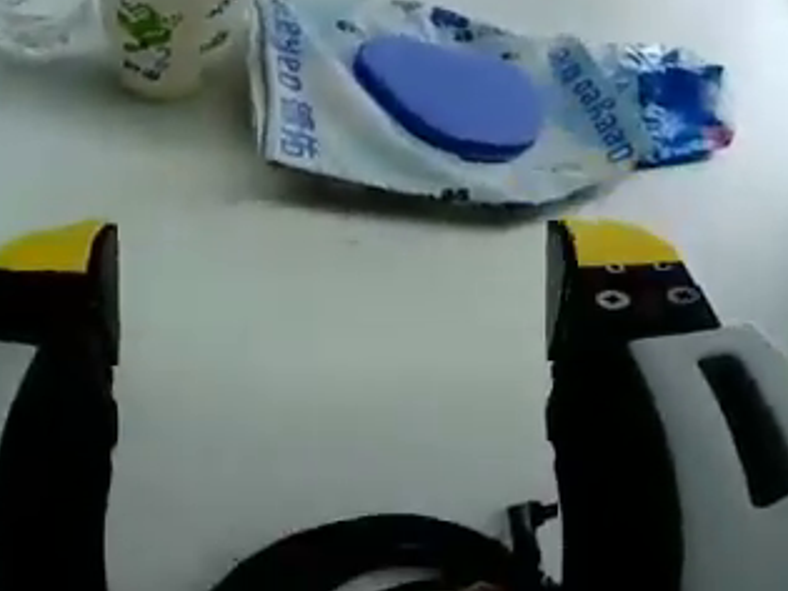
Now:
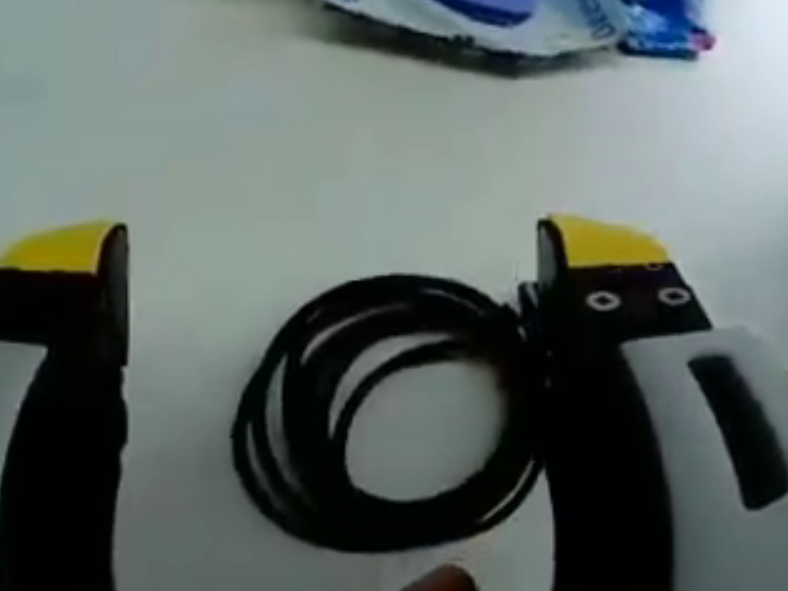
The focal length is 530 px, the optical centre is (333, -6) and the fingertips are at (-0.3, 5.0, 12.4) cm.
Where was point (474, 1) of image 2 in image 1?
[466, 136]
